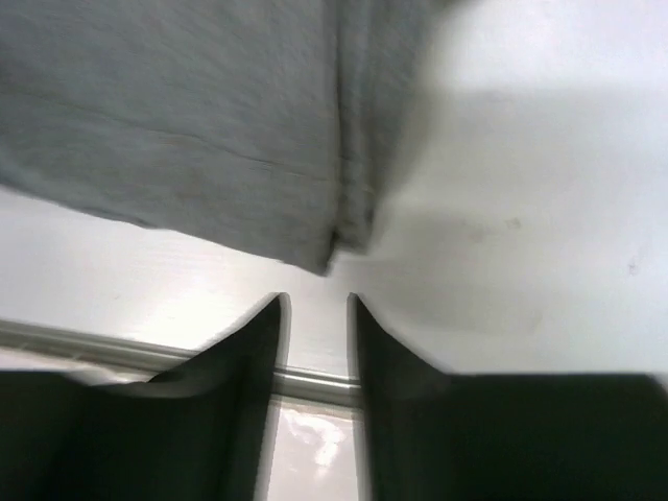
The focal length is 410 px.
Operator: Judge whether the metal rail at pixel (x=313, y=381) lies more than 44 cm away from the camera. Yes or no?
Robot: no
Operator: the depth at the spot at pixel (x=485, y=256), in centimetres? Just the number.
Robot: 17.6
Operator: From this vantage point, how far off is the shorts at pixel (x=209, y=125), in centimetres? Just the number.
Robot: 17.5
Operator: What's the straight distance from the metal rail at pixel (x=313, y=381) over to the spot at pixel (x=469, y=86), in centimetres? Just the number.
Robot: 18.3
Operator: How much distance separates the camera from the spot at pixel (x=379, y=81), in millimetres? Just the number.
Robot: 146
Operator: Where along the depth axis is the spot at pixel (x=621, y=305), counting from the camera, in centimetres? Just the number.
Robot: 17.3
